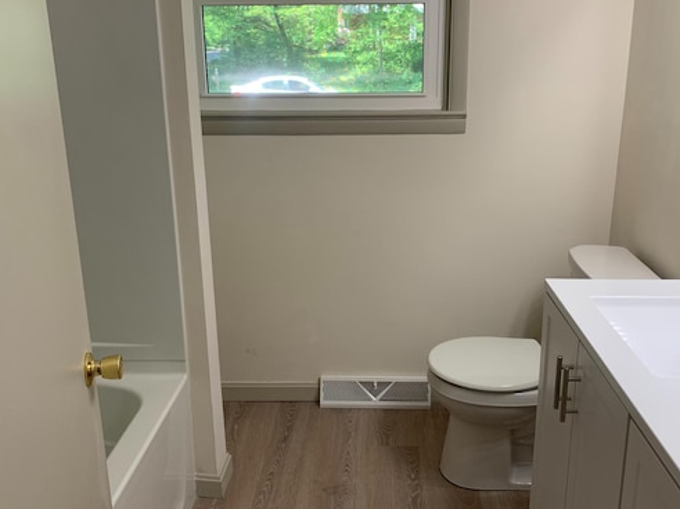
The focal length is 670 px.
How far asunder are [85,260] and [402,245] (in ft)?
3.96

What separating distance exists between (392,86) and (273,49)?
0.48 meters

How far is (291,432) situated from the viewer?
2.69m

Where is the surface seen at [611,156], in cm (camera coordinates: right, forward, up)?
(103, 253, 37)

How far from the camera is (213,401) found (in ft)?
7.27

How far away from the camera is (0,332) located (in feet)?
2.71

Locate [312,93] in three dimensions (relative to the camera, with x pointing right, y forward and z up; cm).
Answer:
(-11, 262, 63)

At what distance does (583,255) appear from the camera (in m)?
2.37

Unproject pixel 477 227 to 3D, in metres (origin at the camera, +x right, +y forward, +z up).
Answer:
(0.54, 2.65, 0.11)

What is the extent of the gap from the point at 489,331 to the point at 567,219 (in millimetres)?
554

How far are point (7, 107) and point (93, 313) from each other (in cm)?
133

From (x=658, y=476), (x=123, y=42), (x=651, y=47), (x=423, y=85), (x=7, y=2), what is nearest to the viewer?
(x=7, y=2)

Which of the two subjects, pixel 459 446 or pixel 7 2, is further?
pixel 459 446

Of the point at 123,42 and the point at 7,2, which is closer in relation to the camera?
the point at 7,2

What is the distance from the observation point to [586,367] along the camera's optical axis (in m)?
1.39

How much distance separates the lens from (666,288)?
1.66m

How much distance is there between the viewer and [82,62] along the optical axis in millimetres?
1886

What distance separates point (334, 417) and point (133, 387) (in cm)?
98

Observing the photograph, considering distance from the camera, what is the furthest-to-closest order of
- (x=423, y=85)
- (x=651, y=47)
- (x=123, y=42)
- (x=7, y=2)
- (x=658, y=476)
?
(x=423, y=85), (x=651, y=47), (x=123, y=42), (x=658, y=476), (x=7, y=2)

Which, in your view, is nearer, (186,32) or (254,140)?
(186,32)

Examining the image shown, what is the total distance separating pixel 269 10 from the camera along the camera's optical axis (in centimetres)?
255

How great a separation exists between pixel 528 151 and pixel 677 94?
2.00ft

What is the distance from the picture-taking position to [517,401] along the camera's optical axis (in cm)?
215
